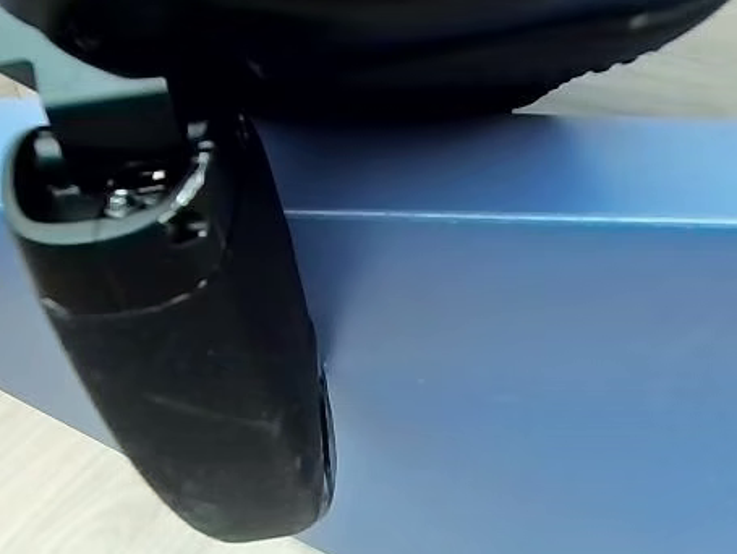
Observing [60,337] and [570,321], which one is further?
[570,321]

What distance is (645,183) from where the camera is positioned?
2.93 inches

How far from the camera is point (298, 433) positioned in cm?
7.7

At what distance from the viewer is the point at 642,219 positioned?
2.79 inches

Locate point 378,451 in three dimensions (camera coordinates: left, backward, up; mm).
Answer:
(-2, -111, -38)

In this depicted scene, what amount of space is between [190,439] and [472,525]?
88 mm

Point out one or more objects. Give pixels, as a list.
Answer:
- folder (595, 383)

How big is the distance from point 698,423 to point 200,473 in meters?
0.092

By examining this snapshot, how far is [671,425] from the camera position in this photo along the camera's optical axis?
3.91 inches

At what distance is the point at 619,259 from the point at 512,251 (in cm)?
1.5

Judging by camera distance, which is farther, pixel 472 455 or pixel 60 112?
pixel 472 455

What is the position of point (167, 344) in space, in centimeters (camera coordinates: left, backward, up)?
(2.5, -6.0, -0.8)

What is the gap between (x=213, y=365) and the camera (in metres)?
0.063

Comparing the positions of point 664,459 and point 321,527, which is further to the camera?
point 321,527

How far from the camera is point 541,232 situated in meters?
0.072

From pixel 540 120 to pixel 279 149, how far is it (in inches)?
1.72

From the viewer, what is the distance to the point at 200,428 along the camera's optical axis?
0.235ft

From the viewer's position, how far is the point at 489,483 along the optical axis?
118 mm
